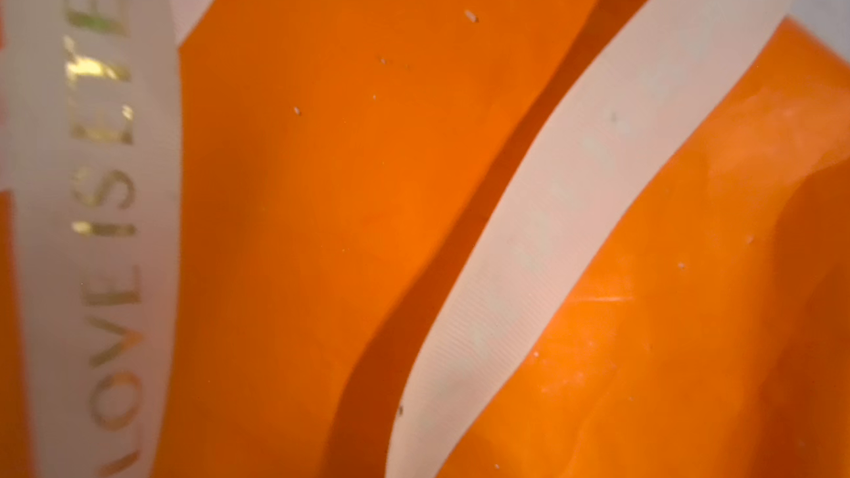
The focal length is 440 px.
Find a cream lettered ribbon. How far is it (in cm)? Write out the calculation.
Location: (683, 50)
Edges: (519, 166), (609, 234)
Size in the image = √((609 - 519)² + (234 - 166)²) = 113 px
True size ≈ 2.4 cm
Distance from the camera = focal length · true size / size in the image = 440 · 2.4 / 113 = 9.3 cm
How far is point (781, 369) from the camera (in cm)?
8.9
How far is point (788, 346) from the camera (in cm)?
8.9
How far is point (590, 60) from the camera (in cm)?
9.4
